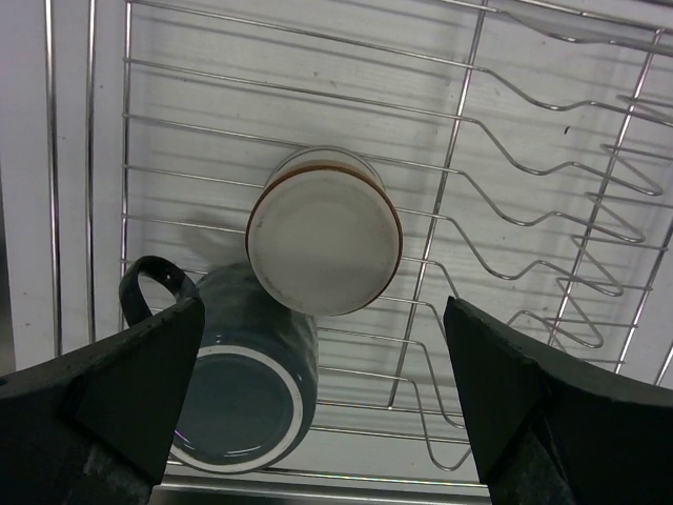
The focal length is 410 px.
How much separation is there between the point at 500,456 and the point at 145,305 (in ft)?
0.59

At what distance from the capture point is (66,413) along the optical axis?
75 mm

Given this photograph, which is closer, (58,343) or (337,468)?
(58,343)

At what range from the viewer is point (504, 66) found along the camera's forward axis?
0.27 metres

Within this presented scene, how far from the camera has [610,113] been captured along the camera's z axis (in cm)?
27.8

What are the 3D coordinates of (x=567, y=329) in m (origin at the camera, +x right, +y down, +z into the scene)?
(0.179, 0.059, 0.325)

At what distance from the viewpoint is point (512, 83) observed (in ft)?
0.88

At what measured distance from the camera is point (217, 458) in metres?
0.20

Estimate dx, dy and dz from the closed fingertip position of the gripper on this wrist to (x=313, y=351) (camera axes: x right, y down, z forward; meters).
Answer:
(-0.007, 0.027, 0.070)

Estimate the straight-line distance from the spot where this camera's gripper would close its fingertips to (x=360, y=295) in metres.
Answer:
0.04

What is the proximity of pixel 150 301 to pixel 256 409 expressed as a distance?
0.475ft

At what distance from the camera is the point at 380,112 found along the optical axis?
0.27 metres

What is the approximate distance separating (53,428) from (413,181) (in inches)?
9.75

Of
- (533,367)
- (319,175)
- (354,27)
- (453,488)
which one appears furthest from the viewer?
(453,488)

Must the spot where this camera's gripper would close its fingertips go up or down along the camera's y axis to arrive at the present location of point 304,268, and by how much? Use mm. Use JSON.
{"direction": "up", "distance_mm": 19}

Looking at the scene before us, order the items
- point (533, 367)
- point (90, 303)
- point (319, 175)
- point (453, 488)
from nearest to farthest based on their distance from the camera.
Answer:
point (533, 367)
point (319, 175)
point (90, 303)
point (453, 488)

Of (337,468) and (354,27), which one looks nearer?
(354,27)

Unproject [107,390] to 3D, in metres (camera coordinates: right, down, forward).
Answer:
(-0.051, 0.029, 0.087)

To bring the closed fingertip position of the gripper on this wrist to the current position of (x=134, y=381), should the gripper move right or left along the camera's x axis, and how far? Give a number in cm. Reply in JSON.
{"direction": "left", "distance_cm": 4.2}

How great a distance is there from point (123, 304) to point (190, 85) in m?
0.14

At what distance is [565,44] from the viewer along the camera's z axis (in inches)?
10.37

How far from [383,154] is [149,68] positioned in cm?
15.6

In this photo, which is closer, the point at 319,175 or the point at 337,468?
the point at 319,175

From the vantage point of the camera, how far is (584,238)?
0.30 meters

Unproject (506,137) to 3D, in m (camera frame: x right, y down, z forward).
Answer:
(0.111, -0.081, 0.278)

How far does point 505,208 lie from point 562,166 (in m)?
0.05

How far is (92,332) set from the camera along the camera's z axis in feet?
0.98
